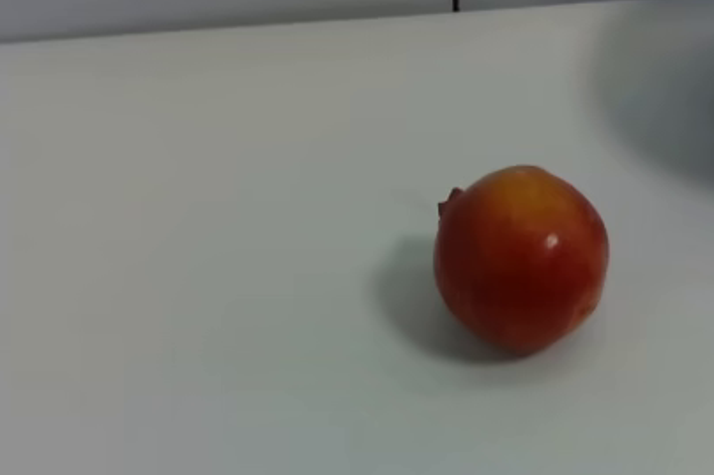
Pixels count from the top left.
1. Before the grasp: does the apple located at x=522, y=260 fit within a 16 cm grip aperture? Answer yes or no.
Yes.
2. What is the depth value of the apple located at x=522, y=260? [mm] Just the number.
425
